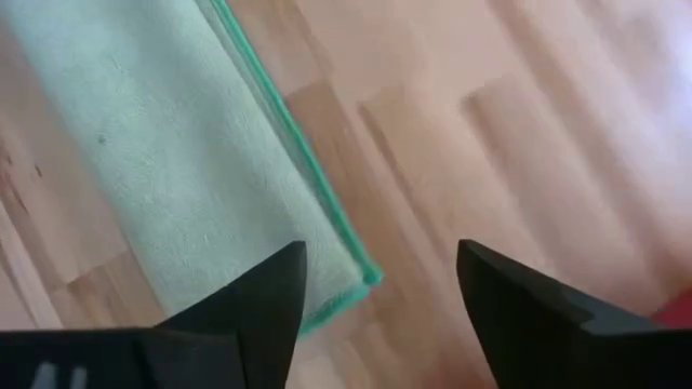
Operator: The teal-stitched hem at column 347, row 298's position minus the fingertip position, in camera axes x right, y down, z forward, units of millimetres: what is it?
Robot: (-13, 32, 63)
